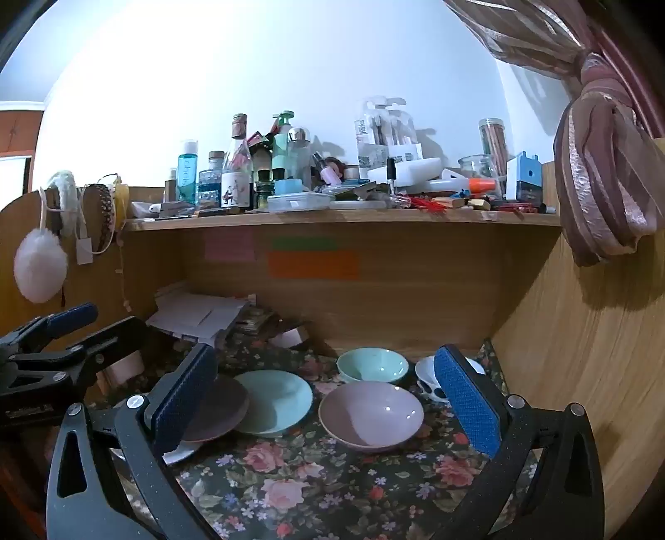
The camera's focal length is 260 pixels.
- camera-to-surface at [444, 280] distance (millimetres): 500
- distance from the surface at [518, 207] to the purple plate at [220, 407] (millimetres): 551
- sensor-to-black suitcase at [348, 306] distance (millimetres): No black suitcase visible
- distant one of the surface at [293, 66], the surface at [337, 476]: surface at [293, 66]
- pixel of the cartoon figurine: No cartoon figurine in view
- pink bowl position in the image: [370, 416]
